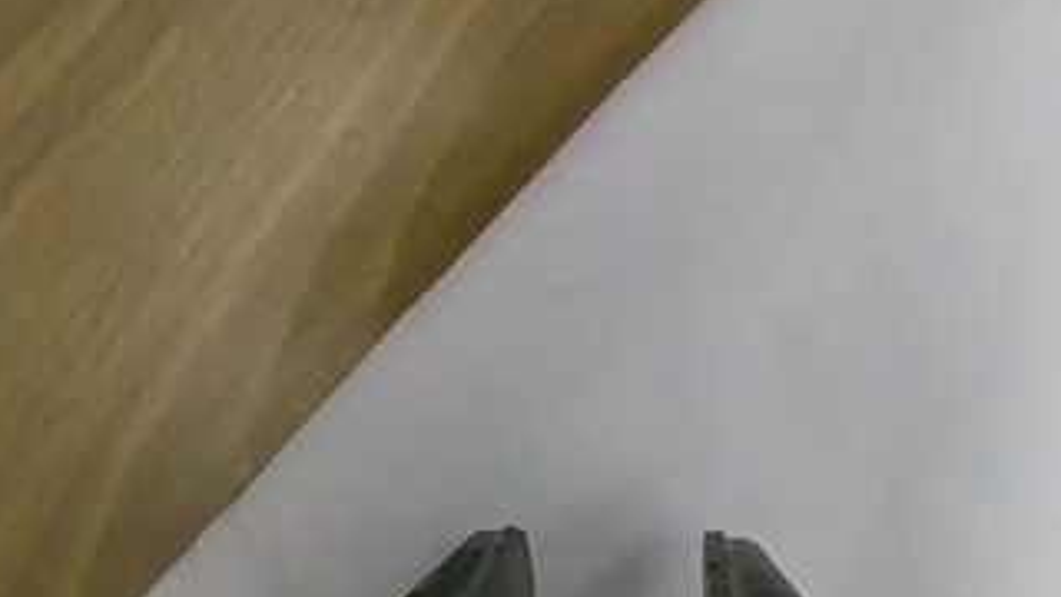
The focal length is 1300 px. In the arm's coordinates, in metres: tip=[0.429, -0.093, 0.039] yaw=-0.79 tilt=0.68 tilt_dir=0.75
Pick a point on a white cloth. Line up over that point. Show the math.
White cloth: pixel (1056, 263)
Spot straight below the gripper: (613, 511)
Error right in the picture ~ 0.055 m
Error up in the picture ~ 0.031 m
Picture right, in the arm's axes = (cos(yaw), sin(yaw)) = (cos(-0.79), sin(-0.79)) = (0.704, -0.710)
Picture up, in the arm's axes = (-sin(yaw), cos(yaw)) = (0.710, 0.704)
Move = error right * picture right + error up * picture up = 0.055 * (0.704, -0.710) + 0.031 * (0.710, 0.704) = (0.061, -0.017) m
Goal = tip + move = (0.429, -0.093) + (0.061, -0.017) = (0.490, -0.110) m
Distance to move = sqrt(0.061**2 + (-0.017)**2) = 0.063 m
Lined up to begin with (within 0.02 m)? 0.063 >= 0.02, so no
